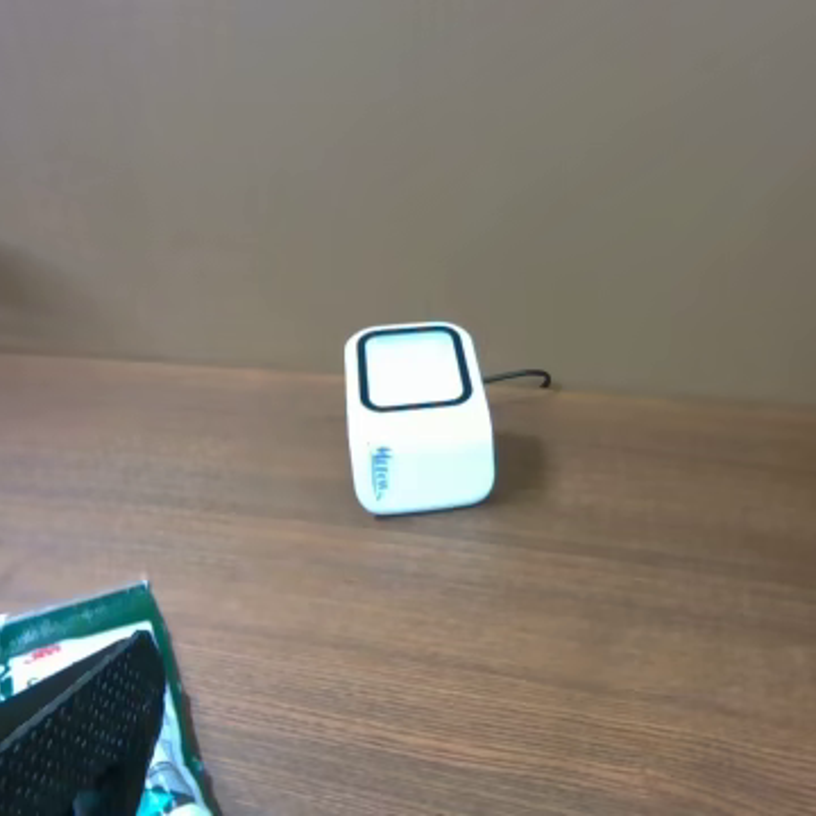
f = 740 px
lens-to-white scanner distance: 46 centimetres.
